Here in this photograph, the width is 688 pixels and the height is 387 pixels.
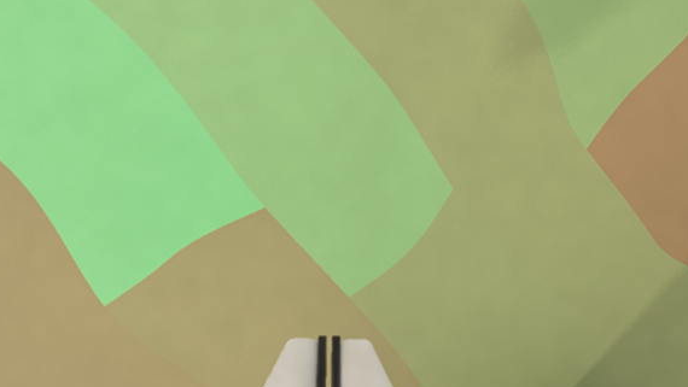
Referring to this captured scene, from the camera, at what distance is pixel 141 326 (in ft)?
0.493

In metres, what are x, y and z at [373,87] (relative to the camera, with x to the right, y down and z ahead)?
(0.008, -0.029, 0.157)

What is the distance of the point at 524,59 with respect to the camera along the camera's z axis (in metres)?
0.167

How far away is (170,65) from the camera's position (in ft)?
0.468

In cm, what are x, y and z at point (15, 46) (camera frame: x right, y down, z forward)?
(-7.8, -3.5, 13.3)

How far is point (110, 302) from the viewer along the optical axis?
0.483 ft

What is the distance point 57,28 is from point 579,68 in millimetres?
145

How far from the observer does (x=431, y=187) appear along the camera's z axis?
16.6 cm

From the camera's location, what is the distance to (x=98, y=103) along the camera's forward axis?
0.140 metres

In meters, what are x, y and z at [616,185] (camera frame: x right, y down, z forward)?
(0.087, -0.003, 0.182)

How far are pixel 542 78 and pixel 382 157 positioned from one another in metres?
0.055

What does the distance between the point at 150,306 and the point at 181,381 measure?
0.023 m

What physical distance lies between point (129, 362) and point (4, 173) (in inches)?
2.29

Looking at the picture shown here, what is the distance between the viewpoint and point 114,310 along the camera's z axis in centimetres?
14.8

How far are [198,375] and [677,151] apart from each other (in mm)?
165

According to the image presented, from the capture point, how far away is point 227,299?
0.509 feet

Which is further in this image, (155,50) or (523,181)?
(523,181)

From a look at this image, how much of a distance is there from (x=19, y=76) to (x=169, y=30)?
0.037 metres

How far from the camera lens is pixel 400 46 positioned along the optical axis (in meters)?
0.157

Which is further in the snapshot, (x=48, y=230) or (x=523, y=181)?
(x=523, y=181)
